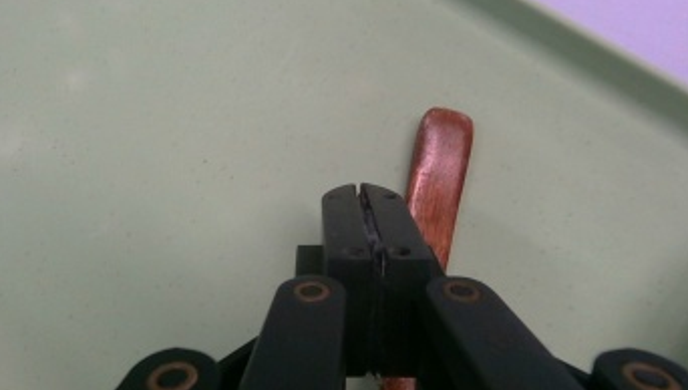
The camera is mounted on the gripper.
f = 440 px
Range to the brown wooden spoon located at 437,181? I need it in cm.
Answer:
13.0 centimetres
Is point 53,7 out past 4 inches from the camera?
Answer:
yes
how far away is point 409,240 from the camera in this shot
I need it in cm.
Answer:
8.1 centimetres
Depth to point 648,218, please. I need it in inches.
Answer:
5.1 inches
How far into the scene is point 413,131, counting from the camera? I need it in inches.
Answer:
5.5 inches
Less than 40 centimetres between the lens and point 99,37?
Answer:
yes
